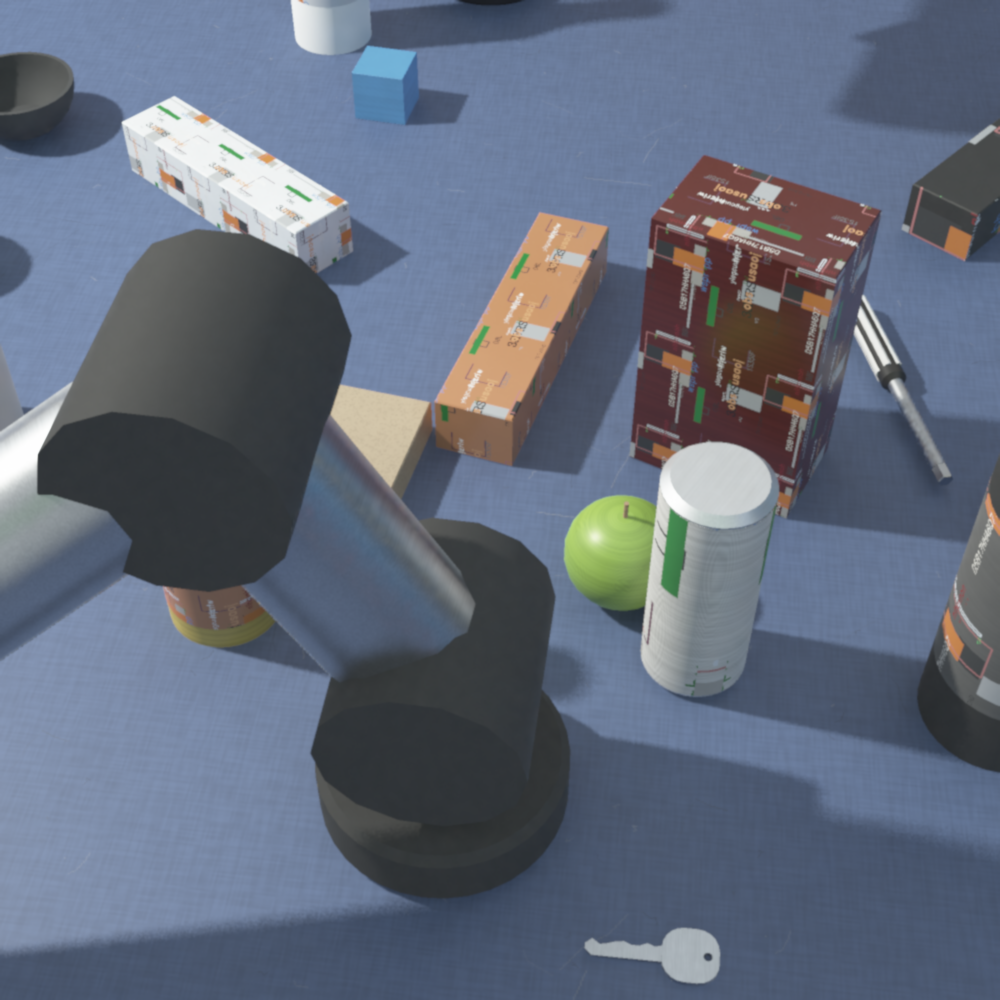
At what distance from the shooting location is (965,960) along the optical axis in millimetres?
650

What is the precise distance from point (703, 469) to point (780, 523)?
0.173 m

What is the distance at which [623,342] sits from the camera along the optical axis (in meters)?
0.927

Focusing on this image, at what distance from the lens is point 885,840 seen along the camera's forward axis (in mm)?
690

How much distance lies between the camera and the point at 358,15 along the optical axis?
1.143 metres

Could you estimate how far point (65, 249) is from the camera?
99.0cm

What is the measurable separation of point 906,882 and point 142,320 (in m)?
0.420

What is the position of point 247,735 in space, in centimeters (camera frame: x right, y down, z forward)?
(-12.4, 11.5, 72.9)

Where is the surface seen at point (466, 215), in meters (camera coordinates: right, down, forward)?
(-0.023, -0.194, 1.016)

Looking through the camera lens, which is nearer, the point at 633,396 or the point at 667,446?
the point at 667,446

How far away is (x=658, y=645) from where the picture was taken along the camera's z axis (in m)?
0.726

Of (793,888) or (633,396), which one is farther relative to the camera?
(633,396)

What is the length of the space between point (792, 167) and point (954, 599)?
466 millimetres

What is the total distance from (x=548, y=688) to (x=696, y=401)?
177 mm

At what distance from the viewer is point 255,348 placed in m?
0.509

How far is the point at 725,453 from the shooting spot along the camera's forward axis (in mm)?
673
